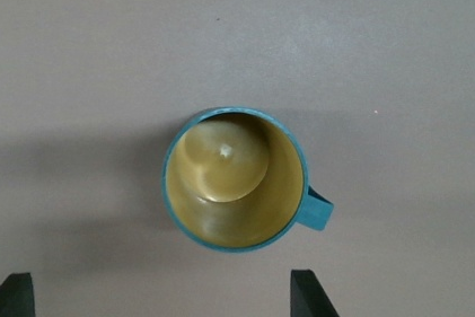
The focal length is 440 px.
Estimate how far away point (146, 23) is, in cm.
33.1
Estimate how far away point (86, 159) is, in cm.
34.0
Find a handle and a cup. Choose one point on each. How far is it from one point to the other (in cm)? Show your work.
Handle: at (315, 211), depth ≈ 25.7 cm
Cup: at (235, 177), depth ≈ 33.7 cm
Difference across the image ≈ 4.1 cm
Depth difference = 33.7 - 25.7 = 8.0 cm
Distance = √(difference across the image² + depth difference²) = √(4.1² + 8.0²) = 9.0 cm
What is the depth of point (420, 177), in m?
0.337
